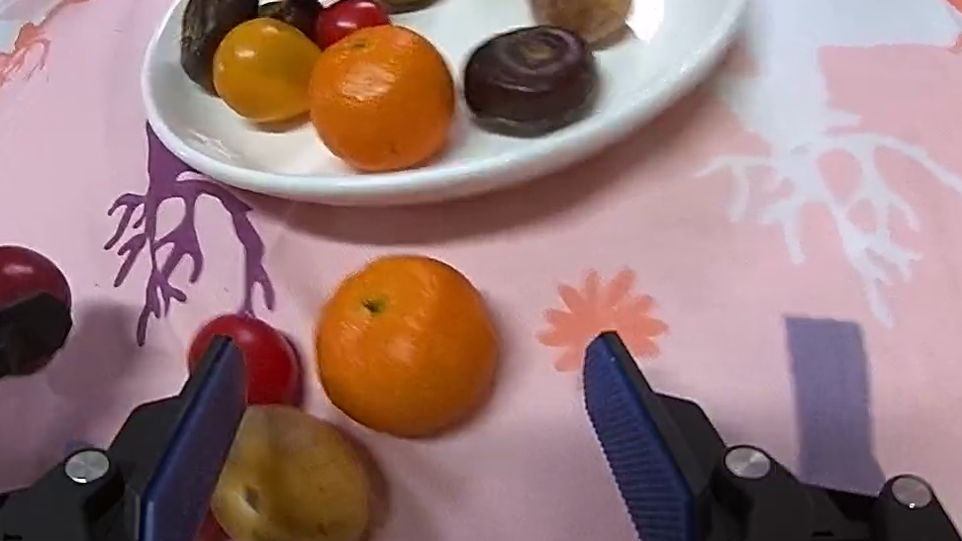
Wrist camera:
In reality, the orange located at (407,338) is 4.2 centimeters wide.
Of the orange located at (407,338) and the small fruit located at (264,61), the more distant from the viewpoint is the small fruit.
